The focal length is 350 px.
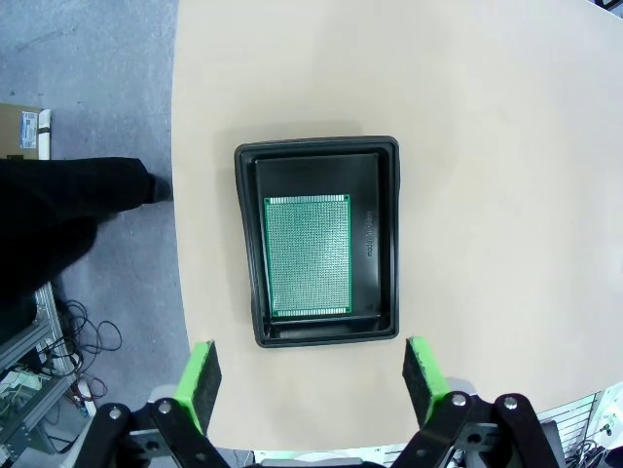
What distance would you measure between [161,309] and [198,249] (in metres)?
1.087

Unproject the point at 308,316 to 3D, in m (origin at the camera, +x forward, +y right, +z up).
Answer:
(0.346, -0.005, -0.078)

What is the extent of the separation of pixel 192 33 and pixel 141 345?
1350 millimetres

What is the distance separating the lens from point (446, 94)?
305mm

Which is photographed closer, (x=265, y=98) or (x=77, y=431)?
(x=265, y=98)

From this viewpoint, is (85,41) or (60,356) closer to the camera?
(85,41)

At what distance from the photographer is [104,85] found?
41.62 inches

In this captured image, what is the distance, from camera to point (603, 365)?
0.398m

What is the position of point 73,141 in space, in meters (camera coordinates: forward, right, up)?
(1.100, -0.927, 0.373)

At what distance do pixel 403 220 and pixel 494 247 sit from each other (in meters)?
0.110

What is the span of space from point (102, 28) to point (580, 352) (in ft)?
5.456

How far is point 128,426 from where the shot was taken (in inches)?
3.30

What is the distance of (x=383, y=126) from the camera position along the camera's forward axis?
310 mm

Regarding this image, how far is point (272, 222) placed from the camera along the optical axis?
32.2 cm

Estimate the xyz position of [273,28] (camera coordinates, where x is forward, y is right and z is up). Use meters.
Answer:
(0.285, -0.037, 0.195)

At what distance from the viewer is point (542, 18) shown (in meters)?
0.284

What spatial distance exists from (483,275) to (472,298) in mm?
28

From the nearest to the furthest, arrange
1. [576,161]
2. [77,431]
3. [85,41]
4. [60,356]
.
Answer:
1. [576,161]
2. [85,41]
3. [60,356]
4. [77,431]

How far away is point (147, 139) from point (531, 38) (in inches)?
46.25

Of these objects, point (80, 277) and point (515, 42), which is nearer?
point (515, 42)

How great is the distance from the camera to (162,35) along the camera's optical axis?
3.370ft

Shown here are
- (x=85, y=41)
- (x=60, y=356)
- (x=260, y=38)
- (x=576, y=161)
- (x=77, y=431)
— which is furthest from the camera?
(x=77, y=431)

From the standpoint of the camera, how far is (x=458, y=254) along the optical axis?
0.342 meters
